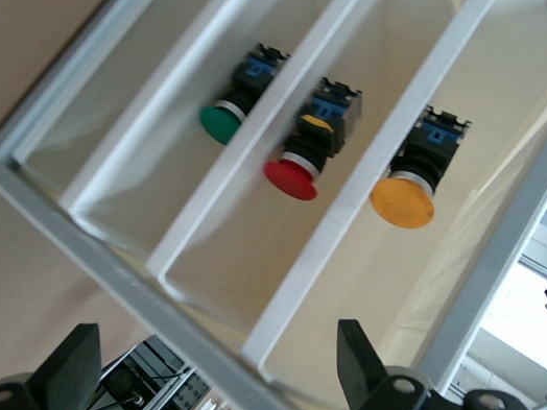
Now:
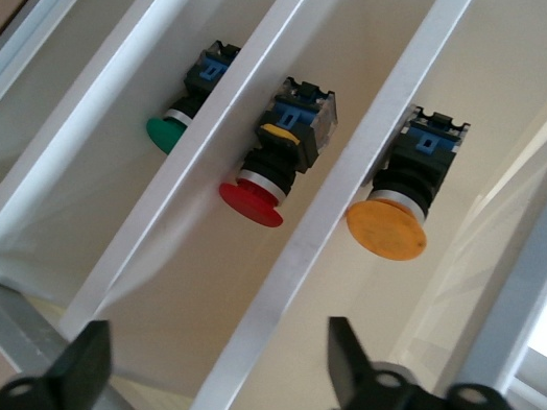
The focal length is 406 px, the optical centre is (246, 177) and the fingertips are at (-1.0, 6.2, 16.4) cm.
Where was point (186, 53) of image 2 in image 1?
[235, 54]
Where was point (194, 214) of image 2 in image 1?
[244, 187]
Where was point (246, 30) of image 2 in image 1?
[284, 36]
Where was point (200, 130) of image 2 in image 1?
[260, 117]
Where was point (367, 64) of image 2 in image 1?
[383, 69]
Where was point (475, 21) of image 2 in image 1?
[479, 40]
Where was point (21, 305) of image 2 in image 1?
[110, 252]
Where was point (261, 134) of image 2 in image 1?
[301, 123]
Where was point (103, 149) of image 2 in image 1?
[168, 131]
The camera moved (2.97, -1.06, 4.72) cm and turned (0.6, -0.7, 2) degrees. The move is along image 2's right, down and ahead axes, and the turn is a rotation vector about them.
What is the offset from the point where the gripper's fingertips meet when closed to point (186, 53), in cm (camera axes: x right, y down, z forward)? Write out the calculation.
Match in image 1: (235, 54)
Lens distortion: small
With the camera's turn undone = (235, 54) rotated by (-0.6, 0.7, -2) degrees = (236, 59)
Shift in x = 236 - 186 = 50 px
Pixels from centre = 236 - 246 = -10 px
Depth = (focal length * move right - pixels from centre * move ahead) / shift = (406 * 2.97 - (-10) * 4.72) / 50 = (1205.82 - (-47.2)) / 50 = 1253.02 / 50 = 25.1 cm
Right of the camera = (x - centre x) * depth / focal length = (186 - 246) * 25.1 / 406 = -3.7 cm
Down from the camera = (y - centre y) * depth / focal length = (53 - 177) * 25.1 / 406 = -7.7 cm
Offset = (right, down, depth) - fingertips = (-3.7, -7.7, 25.1) - (-1.0, 6.2, 16.4) = (-2.7, -13.9, 8.7) cm
Would closing now pinch that exact spot? no
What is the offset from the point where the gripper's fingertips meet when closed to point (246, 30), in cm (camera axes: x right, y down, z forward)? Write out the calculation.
Match in image 1: (284, 36)
Lens distortion: small
With the camera's turn undone = (284, 36) rotated by (-0.6, 0.7, -2) degrees = (284, 39)
Shift in x = 284 - 246 = 38 px
Pixels from centre = 284 - 246 = 38 px
Depth = (focal length * move right - pixels from centre * move ahead) / shift = (406 * 2.97 - 38 * 4.72) / 38 = (1205.82 - 179.36) / 38 = 1026.46 / 38 = 27.0 cm
Right of the camera = (x - centre x) * depth / focal length = (246 - 246) * 27.0 / 406 = 0.0 cm
Down from the camera = (y - centre y) * depth / focal length = (30 - 177) * 27.0 / 406 = -9.8 cm
Offset = (right, down, depth) - fingertips = (0.0, -9.8, 27.0) - (-1.0, 6.2, 16.4) = (1.0, -16.0, 10.6) cm
Would closing now pinch that exact spot? no
